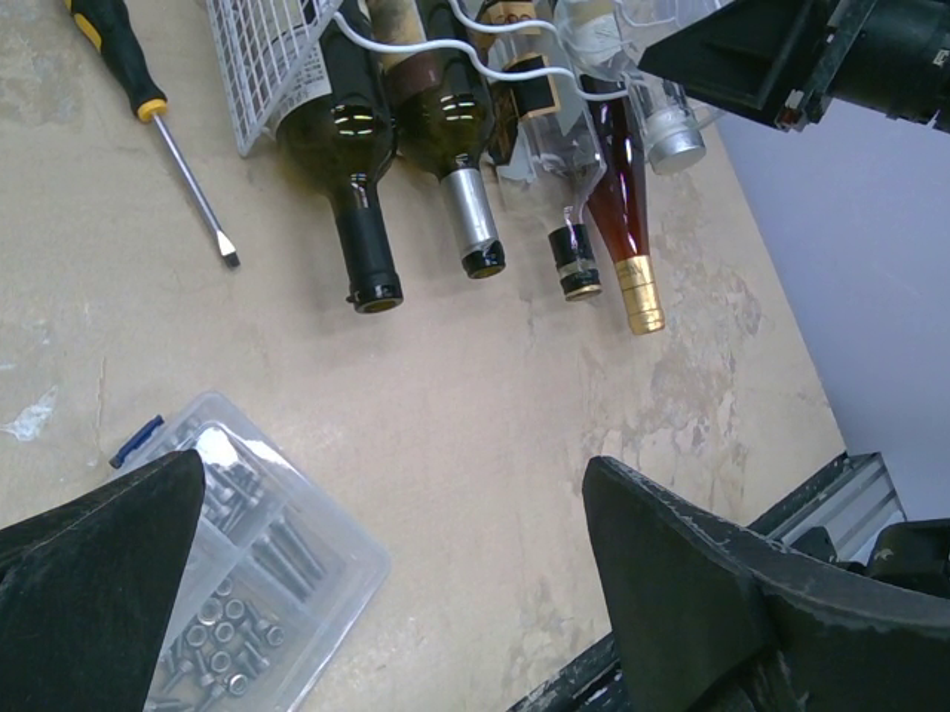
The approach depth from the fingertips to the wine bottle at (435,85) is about 33.4 cm.
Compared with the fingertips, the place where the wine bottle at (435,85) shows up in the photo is higher.
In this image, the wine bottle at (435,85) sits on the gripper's right.
